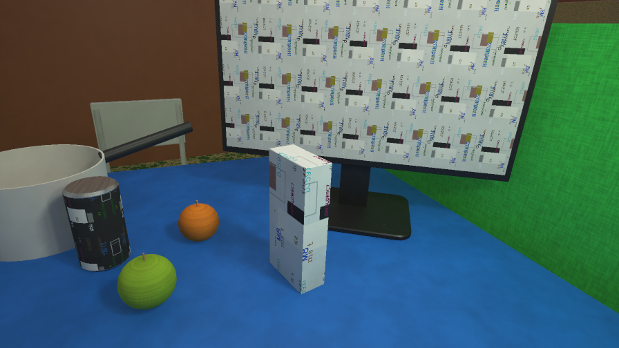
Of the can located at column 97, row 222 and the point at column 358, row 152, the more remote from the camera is the point at column 358, row 152.
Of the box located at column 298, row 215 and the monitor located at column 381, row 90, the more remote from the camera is the monitor.
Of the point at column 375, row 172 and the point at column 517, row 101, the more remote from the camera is the point at column 375, row 172.
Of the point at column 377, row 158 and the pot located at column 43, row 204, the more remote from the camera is the point at column 377, row 158.
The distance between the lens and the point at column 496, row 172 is 608 mm.
